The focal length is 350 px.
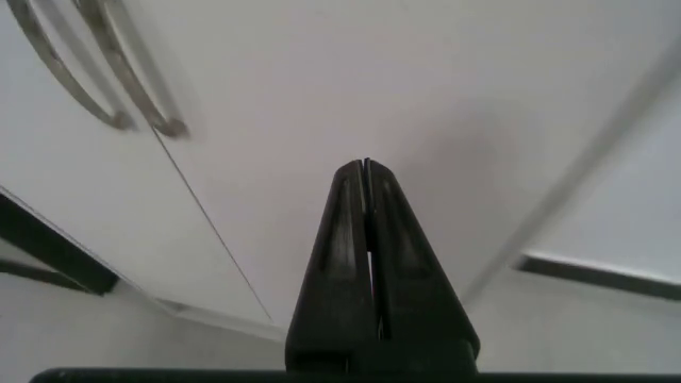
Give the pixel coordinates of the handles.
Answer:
[130, 78]

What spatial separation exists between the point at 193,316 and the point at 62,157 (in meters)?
0.505

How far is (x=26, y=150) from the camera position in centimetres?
36.1

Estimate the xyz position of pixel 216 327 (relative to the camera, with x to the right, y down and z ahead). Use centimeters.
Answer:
(-26.6, 29.9, 75.5)

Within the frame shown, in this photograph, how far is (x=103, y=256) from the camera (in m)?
0.561

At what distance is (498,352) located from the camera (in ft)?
2.098

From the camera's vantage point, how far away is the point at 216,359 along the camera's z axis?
71.5 cm

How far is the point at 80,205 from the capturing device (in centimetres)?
44.0

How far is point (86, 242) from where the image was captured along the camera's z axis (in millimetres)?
529

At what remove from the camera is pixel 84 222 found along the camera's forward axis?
47.6 centimetres

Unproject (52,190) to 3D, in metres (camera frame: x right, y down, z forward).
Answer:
(-0.350, 0.001, 0.421)

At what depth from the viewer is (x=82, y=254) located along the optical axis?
752mm
